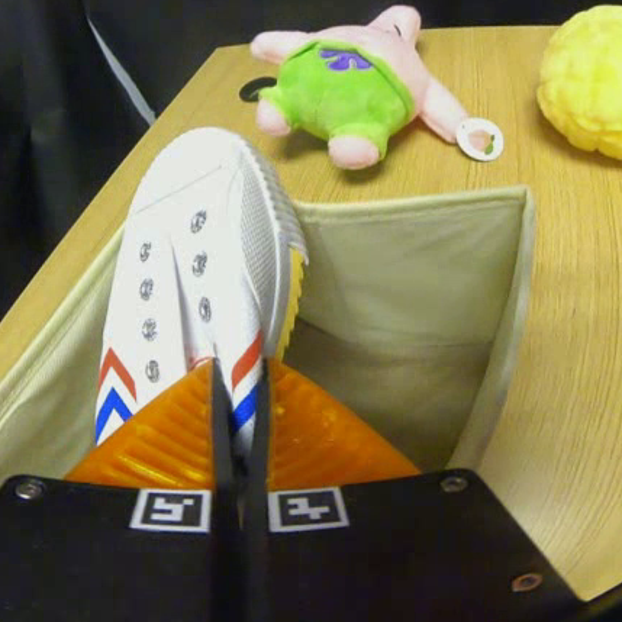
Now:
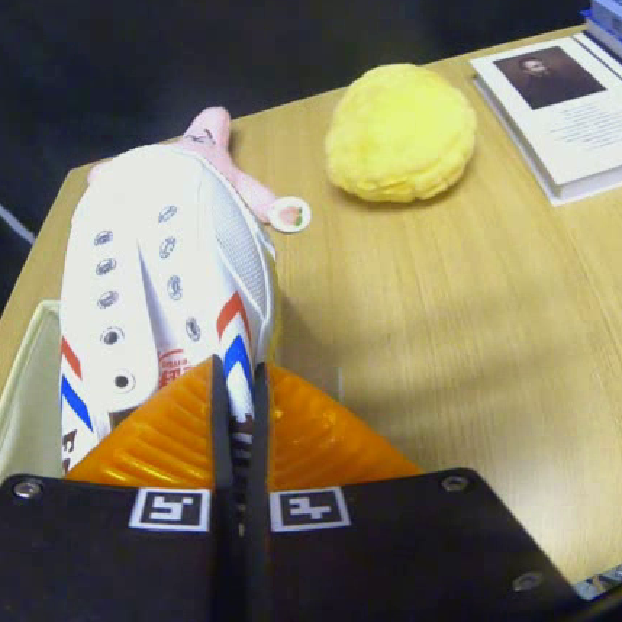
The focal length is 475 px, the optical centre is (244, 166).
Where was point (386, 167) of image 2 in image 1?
[618, 108]
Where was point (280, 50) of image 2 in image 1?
out of view
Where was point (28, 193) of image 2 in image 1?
[161, 68]
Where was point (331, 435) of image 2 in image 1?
on the gripper
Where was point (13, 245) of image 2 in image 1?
[129, 122]
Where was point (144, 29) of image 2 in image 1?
out of view
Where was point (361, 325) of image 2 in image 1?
[542, 292]
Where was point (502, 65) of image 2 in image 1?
out of view
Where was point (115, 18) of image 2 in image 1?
out of view
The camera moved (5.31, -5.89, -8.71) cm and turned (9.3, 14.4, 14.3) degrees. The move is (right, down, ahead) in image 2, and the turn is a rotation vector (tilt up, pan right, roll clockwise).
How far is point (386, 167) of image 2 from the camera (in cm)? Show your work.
Same point in image 1: (618, 108)
Lens distortion: too large to triangulate
Depth ~ 42.3 cm
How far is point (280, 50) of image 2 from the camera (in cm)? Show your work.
Same point in image 1: out of view, so can't triangulate
Depth ~ 75.8 cm
